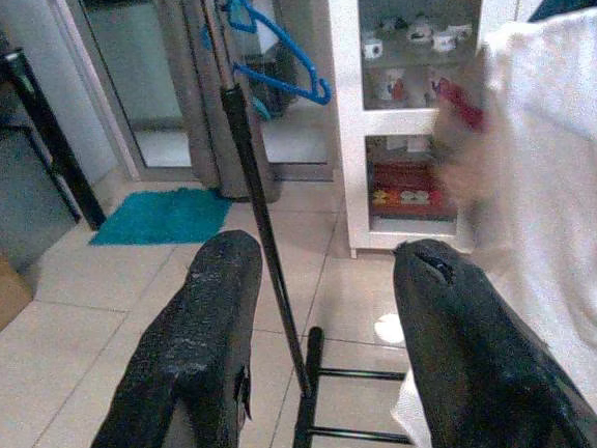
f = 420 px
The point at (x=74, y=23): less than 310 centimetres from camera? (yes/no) Yes
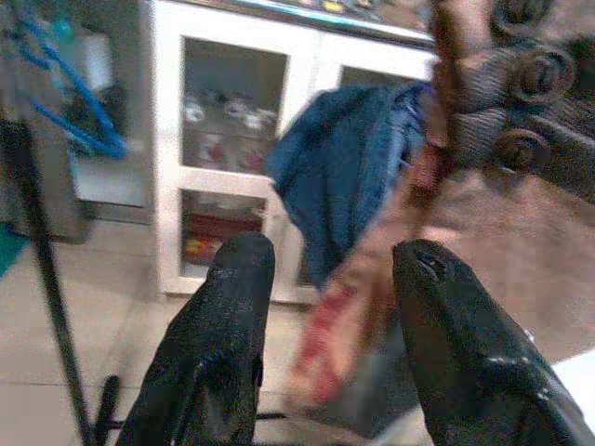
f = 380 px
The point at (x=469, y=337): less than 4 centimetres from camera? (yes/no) No
